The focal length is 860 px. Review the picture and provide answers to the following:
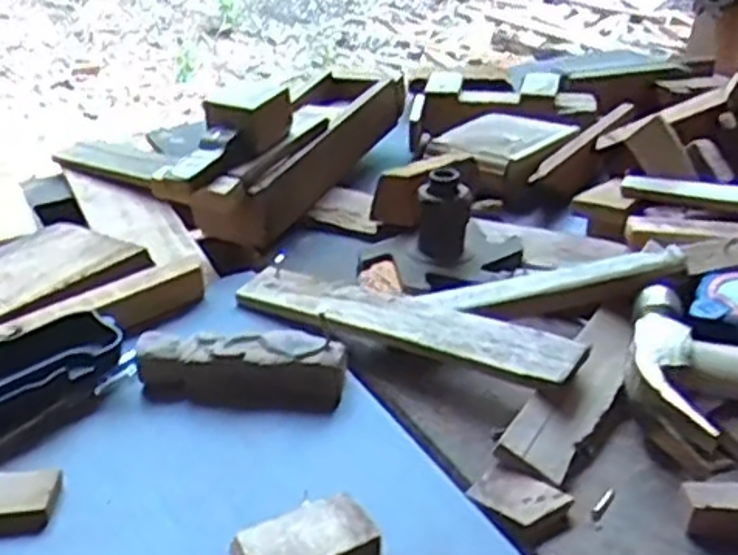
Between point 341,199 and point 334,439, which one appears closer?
point 334,439

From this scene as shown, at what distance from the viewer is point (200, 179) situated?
1.962ft

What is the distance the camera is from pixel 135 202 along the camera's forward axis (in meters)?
0.73

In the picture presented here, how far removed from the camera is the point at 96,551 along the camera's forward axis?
379 millimetres

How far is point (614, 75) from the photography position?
858 mm

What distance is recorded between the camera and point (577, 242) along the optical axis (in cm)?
61.6

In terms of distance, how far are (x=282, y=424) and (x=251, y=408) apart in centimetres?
2.2

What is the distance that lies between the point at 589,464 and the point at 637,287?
0.12 m

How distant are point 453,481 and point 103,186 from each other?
0.47 meters

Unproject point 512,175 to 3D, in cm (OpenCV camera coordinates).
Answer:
(11.3, -8.0, 68.5)

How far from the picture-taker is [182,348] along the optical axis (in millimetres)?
477

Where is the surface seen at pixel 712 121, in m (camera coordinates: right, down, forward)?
(0.278, -0.126, 0.706)

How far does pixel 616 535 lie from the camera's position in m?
0.40

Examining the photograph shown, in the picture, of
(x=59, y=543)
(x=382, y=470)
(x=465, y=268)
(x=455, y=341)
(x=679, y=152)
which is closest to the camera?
(x=59, y=543)

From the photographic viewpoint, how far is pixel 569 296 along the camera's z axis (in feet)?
1.68

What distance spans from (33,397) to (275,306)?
155 millimetres

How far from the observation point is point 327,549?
369 millimetres

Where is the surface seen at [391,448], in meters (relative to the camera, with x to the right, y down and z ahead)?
(0.011, 0.087, 0.439)

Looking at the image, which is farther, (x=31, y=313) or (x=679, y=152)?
(x=679, y=152)

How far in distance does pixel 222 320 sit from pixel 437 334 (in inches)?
5.79

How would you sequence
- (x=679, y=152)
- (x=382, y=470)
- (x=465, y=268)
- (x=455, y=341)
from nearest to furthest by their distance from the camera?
(x=382, y=470) → (x=455, y=341) → (x=465, y=268) → (x=679, y=152)

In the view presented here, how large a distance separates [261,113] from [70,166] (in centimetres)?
23.3

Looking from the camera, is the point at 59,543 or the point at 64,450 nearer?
the point at 59,543
